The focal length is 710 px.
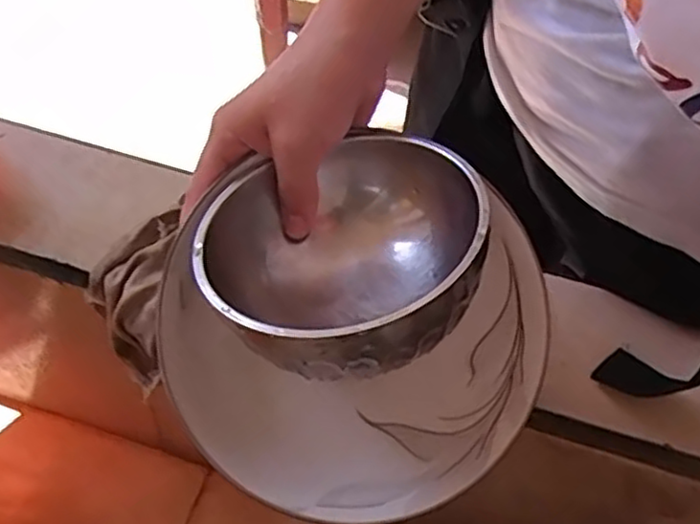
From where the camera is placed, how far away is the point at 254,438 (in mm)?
364

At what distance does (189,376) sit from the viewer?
0.36 metres

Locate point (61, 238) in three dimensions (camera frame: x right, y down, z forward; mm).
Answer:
(-187, -15, 458)

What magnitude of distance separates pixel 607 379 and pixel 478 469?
112 millimetres

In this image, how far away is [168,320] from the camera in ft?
1.17

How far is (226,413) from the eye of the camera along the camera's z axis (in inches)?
14.28

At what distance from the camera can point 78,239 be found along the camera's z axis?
0.46 metres

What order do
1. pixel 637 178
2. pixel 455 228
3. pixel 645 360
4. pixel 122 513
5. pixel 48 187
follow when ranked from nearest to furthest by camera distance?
1. pixel 455 228
2. pixel 637 178
3. pixel 645 360
4. pixel 48 187
5. pixel 122 513

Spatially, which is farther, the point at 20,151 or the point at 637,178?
the point at 20,151

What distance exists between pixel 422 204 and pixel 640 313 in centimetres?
18.9

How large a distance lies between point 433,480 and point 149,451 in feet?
1.15

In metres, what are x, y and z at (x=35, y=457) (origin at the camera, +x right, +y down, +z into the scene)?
(-0.279, 0.174, 0.629)

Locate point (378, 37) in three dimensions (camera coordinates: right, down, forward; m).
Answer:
(0.015, -0.115, 0.363)

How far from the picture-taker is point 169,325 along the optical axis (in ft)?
1.17

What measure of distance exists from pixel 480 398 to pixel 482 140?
0.625ft

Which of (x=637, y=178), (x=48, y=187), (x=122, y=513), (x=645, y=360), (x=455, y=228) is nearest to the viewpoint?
(x=455, y=228)

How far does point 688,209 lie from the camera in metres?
0.37

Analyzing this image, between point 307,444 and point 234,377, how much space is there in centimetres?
5.3

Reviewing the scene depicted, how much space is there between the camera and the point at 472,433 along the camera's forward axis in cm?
38.5

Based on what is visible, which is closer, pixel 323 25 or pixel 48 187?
pixel 323 25

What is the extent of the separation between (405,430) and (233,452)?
96mm

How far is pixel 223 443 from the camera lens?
13.95 inches

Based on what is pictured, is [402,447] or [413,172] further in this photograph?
[402,447]
